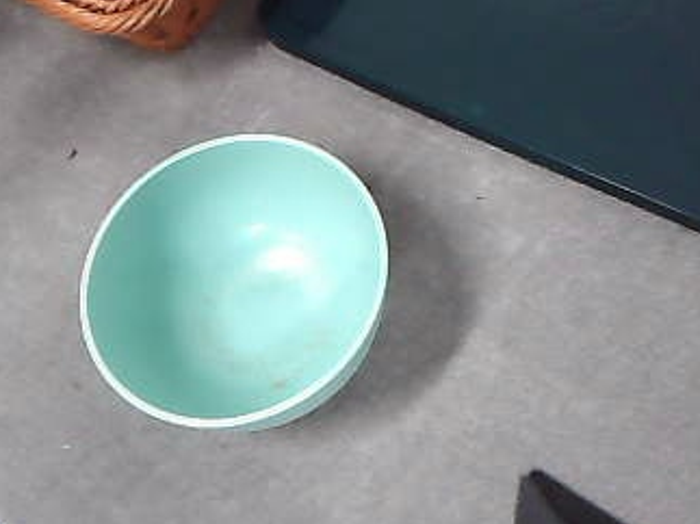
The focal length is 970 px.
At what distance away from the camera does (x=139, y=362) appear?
0.382 metres

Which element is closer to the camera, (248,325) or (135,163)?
(248,325)

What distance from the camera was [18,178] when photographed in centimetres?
47.1

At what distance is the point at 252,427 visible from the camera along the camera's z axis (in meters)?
0.349

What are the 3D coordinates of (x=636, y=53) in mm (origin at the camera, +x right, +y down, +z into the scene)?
(119, -88, 428)

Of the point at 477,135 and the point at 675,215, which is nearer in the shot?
the point at 675,215

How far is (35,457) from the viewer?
40.5 cm

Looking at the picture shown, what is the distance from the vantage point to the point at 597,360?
1.243 feet

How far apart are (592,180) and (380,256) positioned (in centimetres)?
10.3

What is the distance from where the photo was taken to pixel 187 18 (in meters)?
0.464

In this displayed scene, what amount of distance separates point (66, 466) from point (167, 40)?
20.8 centimetres

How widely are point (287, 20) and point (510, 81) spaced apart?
11.3cm

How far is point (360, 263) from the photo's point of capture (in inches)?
15.20

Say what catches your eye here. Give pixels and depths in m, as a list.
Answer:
- dark green flat tray (605,7): 0.441 m

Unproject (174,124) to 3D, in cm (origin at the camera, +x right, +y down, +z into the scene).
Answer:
(-8.5, -6.7, 46.7)

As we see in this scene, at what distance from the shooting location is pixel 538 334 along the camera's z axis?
38.8 centimetres

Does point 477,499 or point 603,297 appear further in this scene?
point 603,297

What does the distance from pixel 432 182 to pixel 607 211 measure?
0.072 meters
